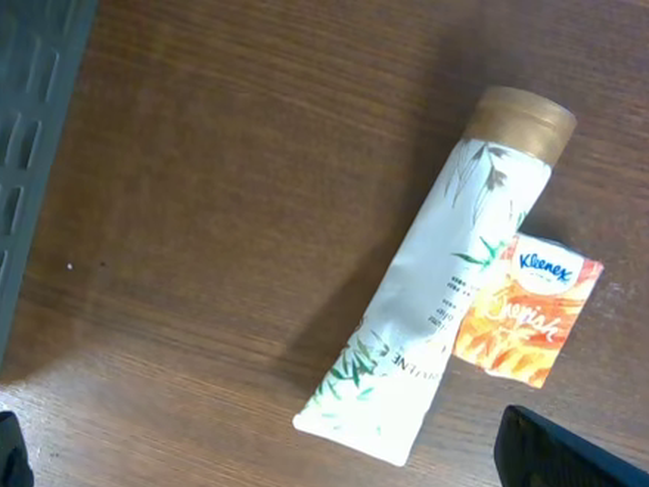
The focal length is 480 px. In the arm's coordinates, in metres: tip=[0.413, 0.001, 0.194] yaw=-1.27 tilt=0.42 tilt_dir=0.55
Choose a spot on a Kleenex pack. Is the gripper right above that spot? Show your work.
Kleenex pack: at (528, 309)
Spot straight below the gripper: (297, 305)
Error right in the image ≈ 0.125 m
Error up in the image ≈ 0.004 m
Image right, in the arm's axes = (cos(yaw), sin(yaw)) = (cos(-1.27), sin(-1.27)) = (0.296, -0.955)
Image up, in the arm's axes = (-sin(yaw), cos(yaw)) = (0.955, 0.296)
Move = error right × image right + error up × image up = 0.125 × (0.296, -0.955) + 0.004 × (0.955, 0.296) = (0.041, -0.118) m
New position = tip + move = (0.413, 0.001) + (0.041, -0.118) = (0.454, -0.117) m
Length of the move = √(0.041² + (-0.118)²) = 0.125 m
Lined up (within 0.02 m)? 0.125 ≥ 0.02, so no
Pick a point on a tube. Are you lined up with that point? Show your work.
Tube: at (438, 281)
Spot straight below the gripper: (297, 305)
Error right in the image ≈ 0.076 m
Error up in the image ≈ 0.018 m
Image right, in the arm's axes = (cos(yaw), sin(yaw)) = (cos(-1.27), sin(-1.27)) = (0.296, -0.955)
Image up, in the arm's axes = (-sin(yaw), cos(yaw)) = (0.955, 0.296)
Move = error right × image right + error up × image up = 0.076 × (0.296, -0.955) + 0.018 × (0.955, 0.296) = (0.040, -0.067) m
New position = tip + move = (0.413, 0.001) + (0.040, -0.067) = (0.453, -0.066) m
Length of the move = √(0.040² + (-0.067)²) = 0.078 m
Lined up (within 0.02 m)? 0.078 ≥ 0.02, so no
